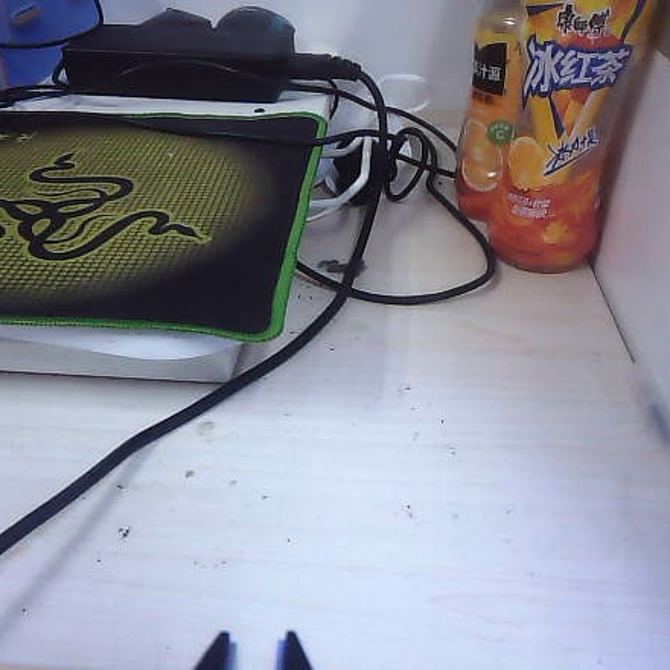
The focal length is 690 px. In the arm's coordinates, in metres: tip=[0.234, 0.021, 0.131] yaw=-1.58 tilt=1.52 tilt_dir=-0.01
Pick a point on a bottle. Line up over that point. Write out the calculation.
Bottle: pixel (497, 79)
Where the gripper would land: below the image
Gap right in the image ≈ 0.107 m
Gap up in the image ≈ 0.392 m
Image right, in the arm's axes = (cos(yaw), sin(yaw)) = (cos(-1.58), sin(-1.58)) = (-0.009, -1.000)
Image up, in the arm's axes = (-sin(yaw), cos(yaw)) = (1.000, -0.009)
Move = gap right · image right + gap up · image up = 0.107 · (-0.009, -1.000) + 0.392 · (1.000, -0.009) = (0.391, -0.111) m
Target = tip + move = (0.234, 0.021) + (0.391, -0.111) = (0.625, -0.090) m
Distance to move = √(0.391² + (-0.111)²) = 0.406 m
Lined up to begin with (within 0.02 m)? 0.406 ≥ 0.02, so no
